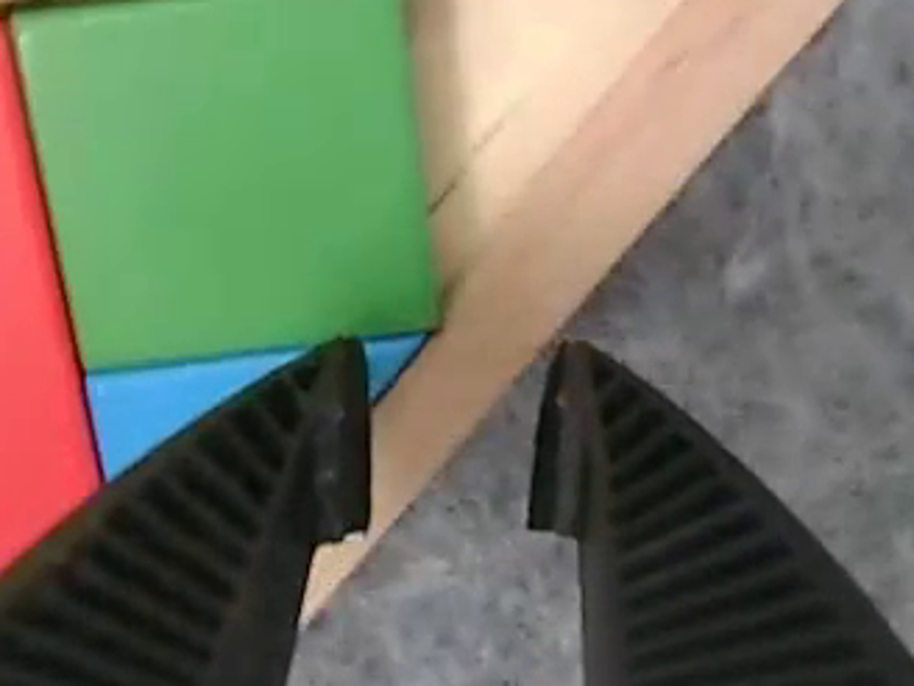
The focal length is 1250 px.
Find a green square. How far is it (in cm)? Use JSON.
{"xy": [224, 129], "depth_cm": 11.9}
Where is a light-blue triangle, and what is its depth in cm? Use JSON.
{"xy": [149, 405], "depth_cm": 12.6}
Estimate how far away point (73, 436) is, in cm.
12.7
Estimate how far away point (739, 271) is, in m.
0.14
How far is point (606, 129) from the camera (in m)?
0.12
